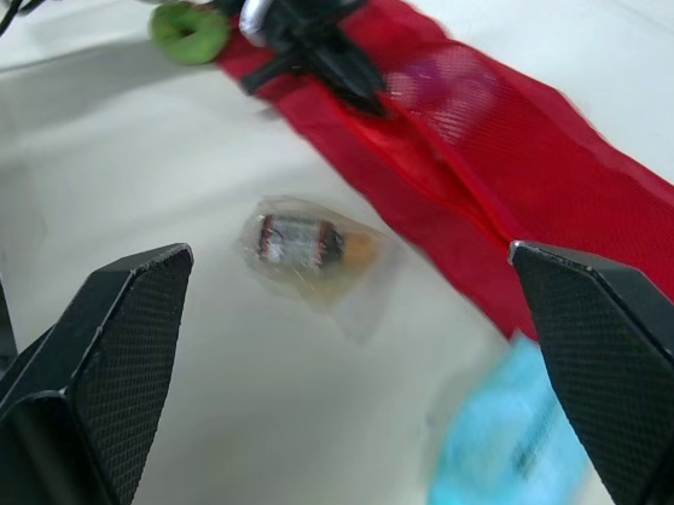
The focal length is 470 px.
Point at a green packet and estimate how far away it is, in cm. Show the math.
Pixel: (191, 33)
Edge pixels: (149, 22), (225, 44)
Size in pixels = sqrt((225 - 149)**2 + (44 - 22)**2) = 79 px
Actual size ~ 6.2 cm
Distance = focal length * actual size / size in pixels = 470 * 6.2 / 79 = 36.9 cm
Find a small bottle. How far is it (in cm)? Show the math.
Pixel: (303, 244)
Edge pixels: (258, 237), (373, 254)
Size in pixels = sqrt((373 - 258)**2 + (254 - 237)**2) = 116 px
Actual size ~ 6.5 cm
Distance = focal length * actual size / size in pixels = 470 * 6.5 / 116 = 26.3 cm
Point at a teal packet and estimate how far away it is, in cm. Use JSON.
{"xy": [512, 459], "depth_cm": 17.4}
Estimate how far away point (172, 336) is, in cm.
8.9
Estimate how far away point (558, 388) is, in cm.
8.5
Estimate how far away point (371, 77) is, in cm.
31.6
